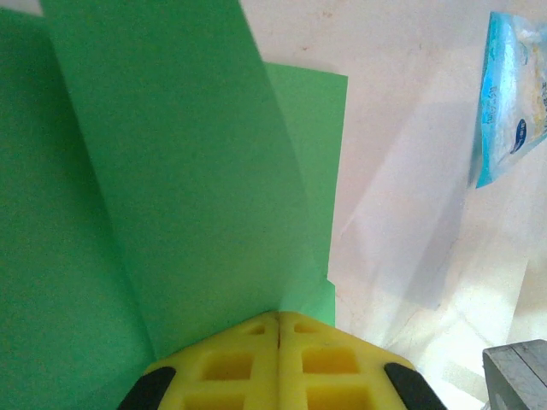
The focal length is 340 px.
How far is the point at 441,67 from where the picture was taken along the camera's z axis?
0.14 metres

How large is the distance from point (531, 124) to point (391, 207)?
0.16 meters

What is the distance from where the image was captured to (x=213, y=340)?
0.244ft

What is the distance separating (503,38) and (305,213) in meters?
0.17

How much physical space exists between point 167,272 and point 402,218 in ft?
0.35

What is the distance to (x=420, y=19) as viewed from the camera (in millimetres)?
118

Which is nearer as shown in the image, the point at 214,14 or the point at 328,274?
the point at 214,14

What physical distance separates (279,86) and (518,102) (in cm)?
19.9

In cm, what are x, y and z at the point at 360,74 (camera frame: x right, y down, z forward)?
(2.6, -3.9, 9.9)

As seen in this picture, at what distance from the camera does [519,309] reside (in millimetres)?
571

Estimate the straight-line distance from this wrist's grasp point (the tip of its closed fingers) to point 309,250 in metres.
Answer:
0.02

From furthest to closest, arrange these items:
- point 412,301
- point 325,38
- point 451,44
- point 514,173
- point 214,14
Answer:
point 514,173 → point 412,301 → point 451,44 → point 325,38 → point 214,14

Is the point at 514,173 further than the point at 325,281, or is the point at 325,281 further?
the point at 514,173

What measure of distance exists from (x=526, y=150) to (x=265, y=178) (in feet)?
0.78

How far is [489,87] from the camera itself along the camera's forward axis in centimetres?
18.4

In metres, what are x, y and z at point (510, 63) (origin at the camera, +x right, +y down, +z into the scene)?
(0.136, -0.081, 0.191)

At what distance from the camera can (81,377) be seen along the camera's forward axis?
0.06 metres

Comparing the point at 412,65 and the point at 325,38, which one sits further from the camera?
the point at 412,65

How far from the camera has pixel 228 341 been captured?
7.4 cm

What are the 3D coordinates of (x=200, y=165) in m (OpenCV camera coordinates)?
(-0.014, -0.008, 0.065)

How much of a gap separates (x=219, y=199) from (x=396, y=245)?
0.10 meters

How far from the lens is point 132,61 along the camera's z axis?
0.172 ft

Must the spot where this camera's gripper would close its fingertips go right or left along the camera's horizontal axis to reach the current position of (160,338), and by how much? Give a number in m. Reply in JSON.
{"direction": "left", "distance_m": 0.025}

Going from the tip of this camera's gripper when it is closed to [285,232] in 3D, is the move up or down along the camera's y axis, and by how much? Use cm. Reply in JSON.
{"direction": "up", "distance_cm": 2.8}

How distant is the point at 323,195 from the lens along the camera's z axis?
97mm

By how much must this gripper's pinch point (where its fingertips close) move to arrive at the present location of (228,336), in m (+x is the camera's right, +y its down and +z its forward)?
(-0.012, -0.005, -0.018)

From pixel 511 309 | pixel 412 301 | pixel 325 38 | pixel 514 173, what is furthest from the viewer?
pixel 511 309
